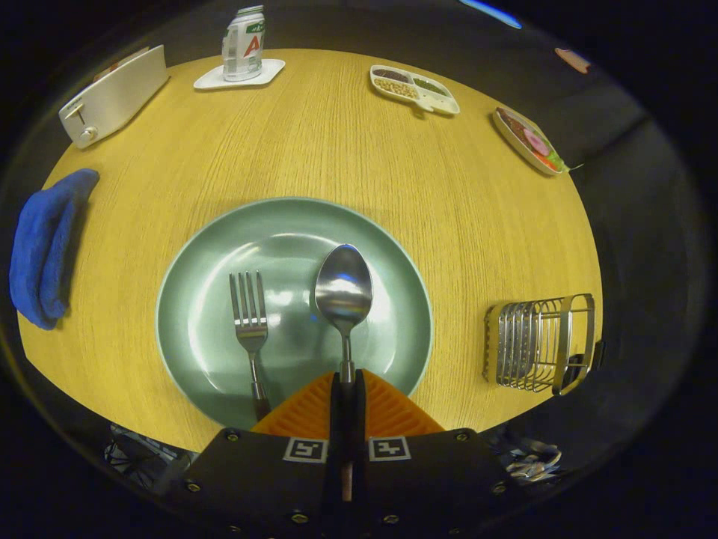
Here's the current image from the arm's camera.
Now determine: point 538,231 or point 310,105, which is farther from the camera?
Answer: point 538,231
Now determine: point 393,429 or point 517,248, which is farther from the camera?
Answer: point 517,248
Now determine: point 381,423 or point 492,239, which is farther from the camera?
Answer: point 492,239
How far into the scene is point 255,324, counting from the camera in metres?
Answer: 0.144
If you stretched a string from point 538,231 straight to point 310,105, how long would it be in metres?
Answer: 0.383
